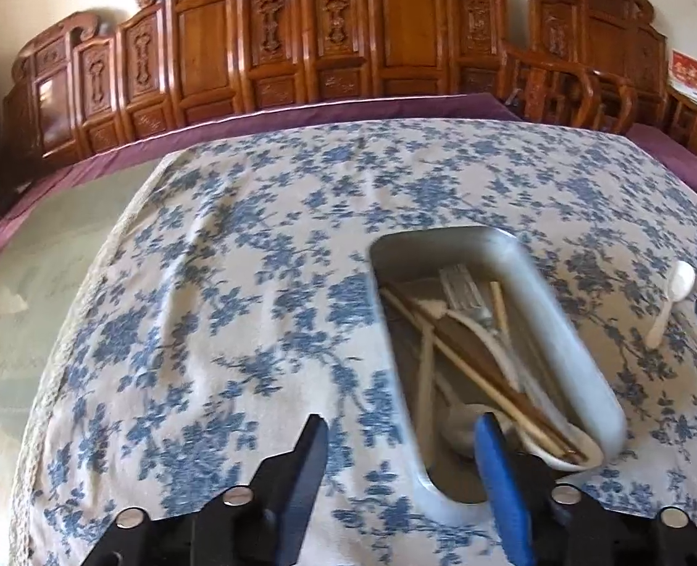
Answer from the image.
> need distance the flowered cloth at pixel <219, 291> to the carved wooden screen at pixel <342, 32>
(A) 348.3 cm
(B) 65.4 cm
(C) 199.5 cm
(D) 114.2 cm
(D) 114.2 cm
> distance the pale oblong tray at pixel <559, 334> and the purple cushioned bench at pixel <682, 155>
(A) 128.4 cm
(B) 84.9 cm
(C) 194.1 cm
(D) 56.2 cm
(A) 128.4 cm
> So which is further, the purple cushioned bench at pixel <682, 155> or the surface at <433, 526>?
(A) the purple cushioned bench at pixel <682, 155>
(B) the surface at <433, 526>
(A) the purple cushioned bench at pixel <682, 155>
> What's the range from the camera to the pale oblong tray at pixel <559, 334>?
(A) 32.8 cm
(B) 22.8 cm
(B) 22.8 cm
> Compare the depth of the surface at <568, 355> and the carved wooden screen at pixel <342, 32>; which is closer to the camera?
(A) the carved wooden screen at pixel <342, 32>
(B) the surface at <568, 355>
(B) the surface at <568, 355>
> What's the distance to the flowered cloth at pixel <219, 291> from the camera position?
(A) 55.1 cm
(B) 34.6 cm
(B) 34.6 cm
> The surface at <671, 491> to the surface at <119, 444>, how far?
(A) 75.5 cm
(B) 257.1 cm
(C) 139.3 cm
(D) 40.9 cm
(D) 40.9 cm
